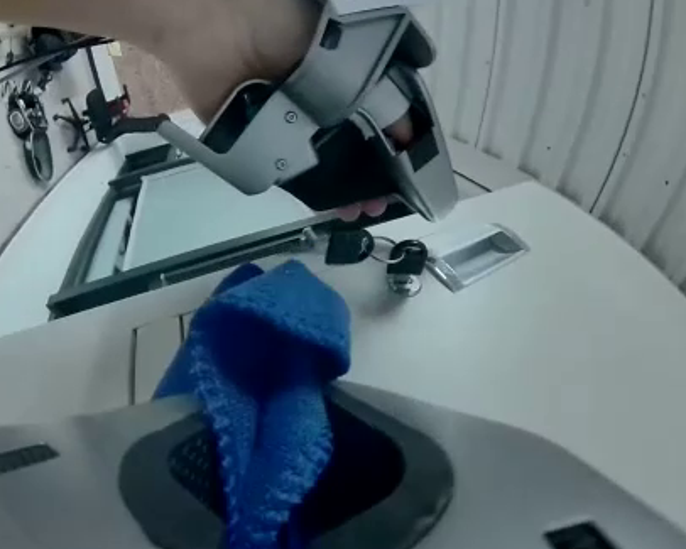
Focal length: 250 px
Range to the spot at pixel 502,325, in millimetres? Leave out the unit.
158
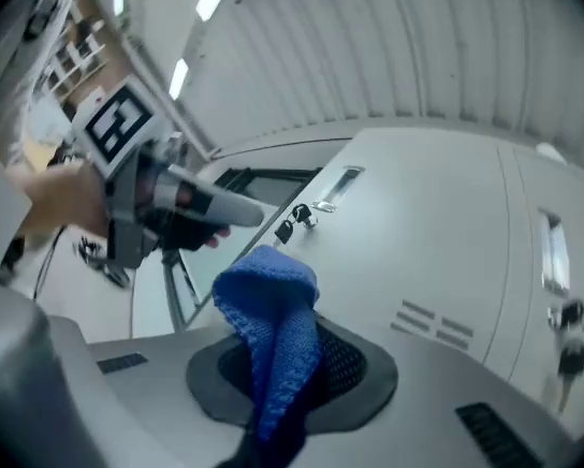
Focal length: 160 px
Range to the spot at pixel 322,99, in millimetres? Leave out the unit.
1274
